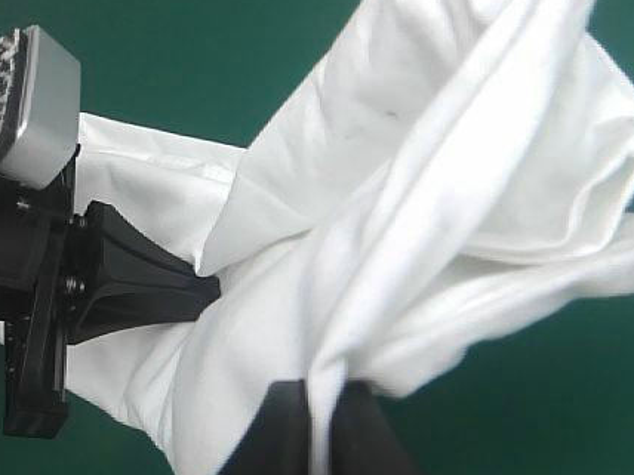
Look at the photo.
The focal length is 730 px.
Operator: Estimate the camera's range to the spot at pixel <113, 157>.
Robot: 40.0cm
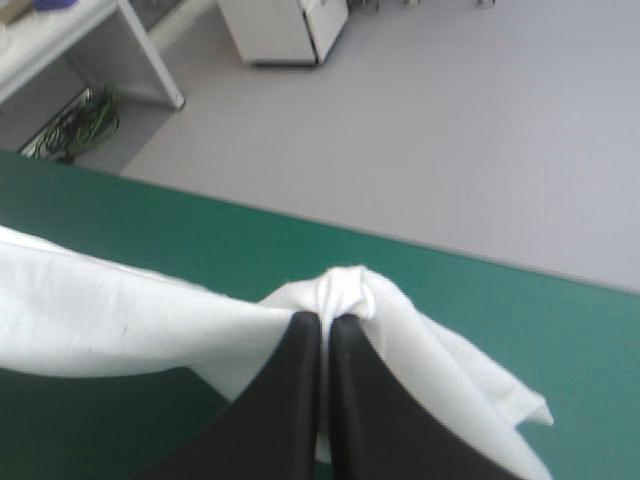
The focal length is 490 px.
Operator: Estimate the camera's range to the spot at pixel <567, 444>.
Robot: 36.6cm
